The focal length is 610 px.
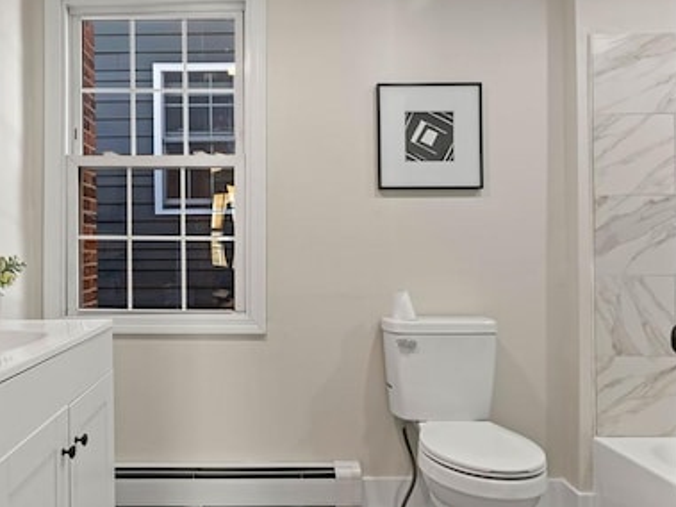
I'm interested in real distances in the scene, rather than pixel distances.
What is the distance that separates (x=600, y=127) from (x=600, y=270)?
57 cm

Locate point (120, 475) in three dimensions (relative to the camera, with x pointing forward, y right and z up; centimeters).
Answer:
(247, -92, -94)

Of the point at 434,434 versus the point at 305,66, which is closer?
the point at 434,434

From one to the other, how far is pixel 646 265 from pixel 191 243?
187 cm

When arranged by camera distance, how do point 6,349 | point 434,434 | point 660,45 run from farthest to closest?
1. point 660,45
2. point 434,434
3. point 6,349

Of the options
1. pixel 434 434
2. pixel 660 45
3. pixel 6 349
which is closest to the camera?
pixel 6 349

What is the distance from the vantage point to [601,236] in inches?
102

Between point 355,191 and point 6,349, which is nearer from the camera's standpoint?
point 6,349

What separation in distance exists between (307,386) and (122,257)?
3.34 feet

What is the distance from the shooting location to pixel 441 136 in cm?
268

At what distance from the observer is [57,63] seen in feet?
8.33

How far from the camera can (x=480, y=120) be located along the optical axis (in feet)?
8.86

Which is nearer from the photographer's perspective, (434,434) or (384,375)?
(434,434)

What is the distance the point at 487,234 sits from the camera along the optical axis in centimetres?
271

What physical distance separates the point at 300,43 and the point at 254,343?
1315 mm

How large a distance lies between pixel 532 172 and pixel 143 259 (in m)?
1.75

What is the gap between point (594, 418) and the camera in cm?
259

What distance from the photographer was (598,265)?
2.59 meters

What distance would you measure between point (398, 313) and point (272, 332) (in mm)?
545

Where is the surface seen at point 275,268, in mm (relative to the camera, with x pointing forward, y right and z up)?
(2626, -276, -66)

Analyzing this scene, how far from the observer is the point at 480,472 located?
1.94 meters

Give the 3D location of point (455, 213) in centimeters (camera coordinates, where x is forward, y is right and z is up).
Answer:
(270, 49, 17)

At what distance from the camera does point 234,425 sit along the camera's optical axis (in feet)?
8.55
